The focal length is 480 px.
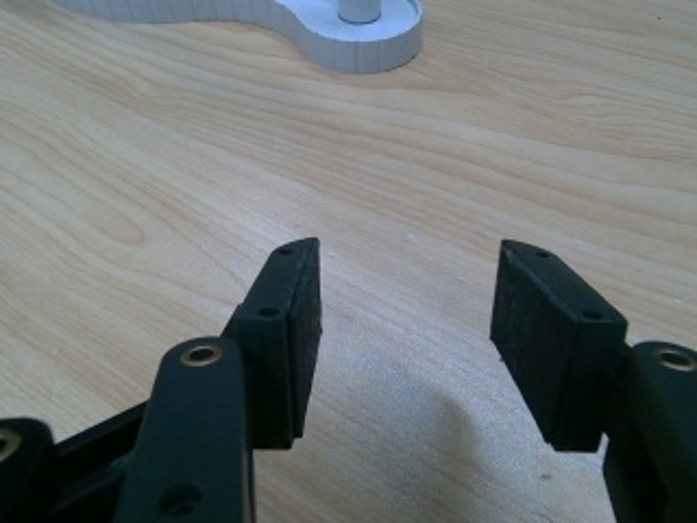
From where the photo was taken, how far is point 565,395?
74 mm

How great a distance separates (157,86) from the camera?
0.677ft

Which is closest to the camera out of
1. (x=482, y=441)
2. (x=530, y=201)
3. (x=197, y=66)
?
(x=482, y=441)

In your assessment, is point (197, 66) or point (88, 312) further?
point (197, 66)

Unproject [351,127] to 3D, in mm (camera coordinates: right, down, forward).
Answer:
(2, -53, 188)

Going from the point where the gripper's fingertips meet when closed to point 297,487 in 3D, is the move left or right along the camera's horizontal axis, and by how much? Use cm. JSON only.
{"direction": "left", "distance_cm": 2.6}

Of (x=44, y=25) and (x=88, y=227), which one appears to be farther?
(x=44, y=25)

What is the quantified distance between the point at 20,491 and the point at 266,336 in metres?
0.033

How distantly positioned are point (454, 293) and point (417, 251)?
0.019 m

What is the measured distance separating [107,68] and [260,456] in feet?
0.614

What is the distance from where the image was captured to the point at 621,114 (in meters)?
0.193

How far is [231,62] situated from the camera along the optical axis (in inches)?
8.55

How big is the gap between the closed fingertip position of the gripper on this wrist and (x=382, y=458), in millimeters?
41

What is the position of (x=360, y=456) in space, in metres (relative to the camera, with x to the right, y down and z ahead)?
(0.003, 0.046, 0.113)

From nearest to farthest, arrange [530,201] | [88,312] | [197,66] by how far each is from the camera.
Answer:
1. [88,312]
2. [530,201]
3. [197,66]

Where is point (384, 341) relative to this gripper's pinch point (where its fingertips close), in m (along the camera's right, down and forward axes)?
(-0.004, 0.016, 0.019)

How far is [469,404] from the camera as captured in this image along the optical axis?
0.120 m

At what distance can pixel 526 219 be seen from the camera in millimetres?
158

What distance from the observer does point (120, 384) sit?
125 mm

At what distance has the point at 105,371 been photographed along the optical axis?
12.7 centimetres

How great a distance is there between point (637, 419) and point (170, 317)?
0.117 m

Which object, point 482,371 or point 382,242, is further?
point 382,242

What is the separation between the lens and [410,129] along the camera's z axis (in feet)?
0.614

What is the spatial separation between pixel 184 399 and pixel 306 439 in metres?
0.062

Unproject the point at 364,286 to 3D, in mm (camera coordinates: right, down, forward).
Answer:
(5, 7, 142)

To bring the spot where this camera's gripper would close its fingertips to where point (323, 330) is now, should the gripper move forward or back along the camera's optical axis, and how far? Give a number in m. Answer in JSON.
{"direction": "forward", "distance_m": 0.022}
